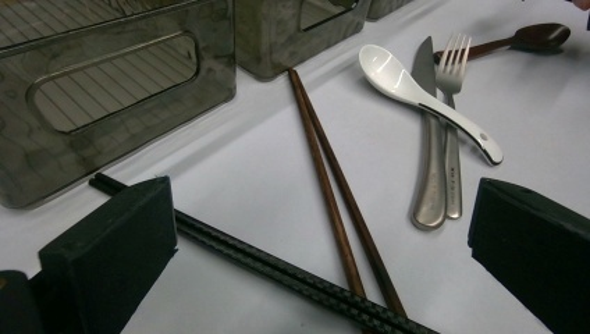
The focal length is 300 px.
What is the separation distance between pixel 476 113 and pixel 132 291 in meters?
0.269

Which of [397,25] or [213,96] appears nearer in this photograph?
[213,96]

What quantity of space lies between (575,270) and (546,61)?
1.168 ft

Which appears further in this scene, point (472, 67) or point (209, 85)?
point (472, 67)

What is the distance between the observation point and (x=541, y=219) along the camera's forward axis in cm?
6.6

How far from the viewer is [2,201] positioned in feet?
0.475

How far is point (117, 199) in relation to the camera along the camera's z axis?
0.236ft

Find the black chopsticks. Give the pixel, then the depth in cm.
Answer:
(278,267), 14.5 cm

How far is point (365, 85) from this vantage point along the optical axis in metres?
0.255

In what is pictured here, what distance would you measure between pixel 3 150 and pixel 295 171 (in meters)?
0.140

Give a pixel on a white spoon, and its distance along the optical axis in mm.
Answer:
(418, 98), 233 mm

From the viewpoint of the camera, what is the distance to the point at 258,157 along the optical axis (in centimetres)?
19.4

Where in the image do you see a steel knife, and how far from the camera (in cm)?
(426, 139), 21.5 cm

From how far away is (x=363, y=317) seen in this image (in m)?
0.134

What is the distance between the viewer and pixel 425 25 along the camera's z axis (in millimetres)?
342

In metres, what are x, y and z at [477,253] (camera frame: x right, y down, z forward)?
(0.051, 0.024, 0.084)

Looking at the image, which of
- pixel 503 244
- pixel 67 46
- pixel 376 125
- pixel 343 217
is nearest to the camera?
pixel 503 244

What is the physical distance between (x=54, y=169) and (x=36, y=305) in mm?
129

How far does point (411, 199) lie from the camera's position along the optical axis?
0.185m

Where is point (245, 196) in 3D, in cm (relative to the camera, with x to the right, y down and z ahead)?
(-2.8, 1.7, 17.4)
